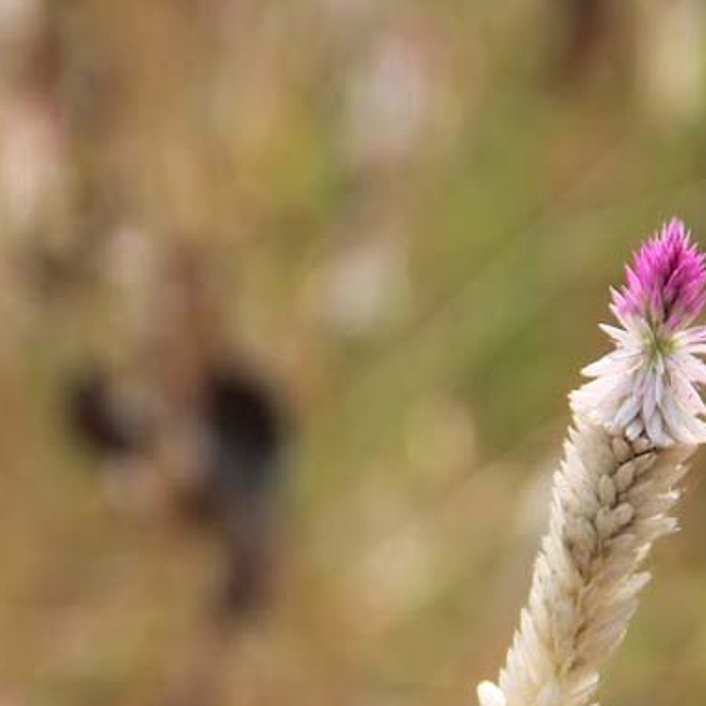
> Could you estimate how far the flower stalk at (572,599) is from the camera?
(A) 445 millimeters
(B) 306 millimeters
A
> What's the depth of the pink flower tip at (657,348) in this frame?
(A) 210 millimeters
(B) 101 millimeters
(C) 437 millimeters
C
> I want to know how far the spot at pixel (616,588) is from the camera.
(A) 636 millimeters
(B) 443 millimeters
B
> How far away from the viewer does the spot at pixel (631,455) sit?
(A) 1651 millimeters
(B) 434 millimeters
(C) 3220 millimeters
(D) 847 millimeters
B
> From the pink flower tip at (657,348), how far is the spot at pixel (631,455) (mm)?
16 millimeters.
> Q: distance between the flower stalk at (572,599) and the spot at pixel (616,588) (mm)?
7 millimeters.
